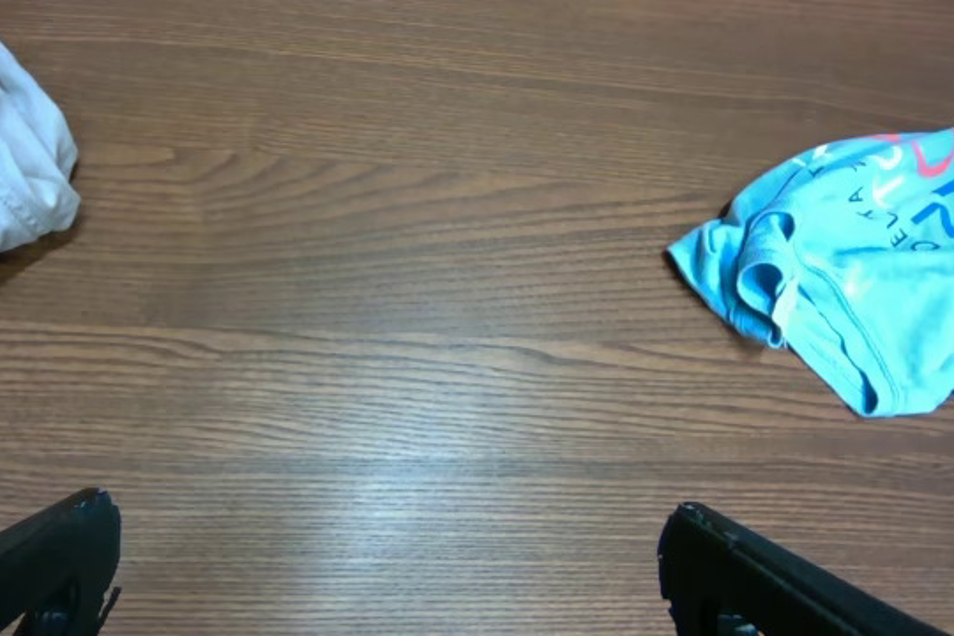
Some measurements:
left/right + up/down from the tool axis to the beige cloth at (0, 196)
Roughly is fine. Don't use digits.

Left by one hundred eighty-nine millimetres, up by five millimetres

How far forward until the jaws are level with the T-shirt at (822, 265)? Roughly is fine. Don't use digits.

Two hundred ninety-four millimetres

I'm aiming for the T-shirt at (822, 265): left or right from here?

Right

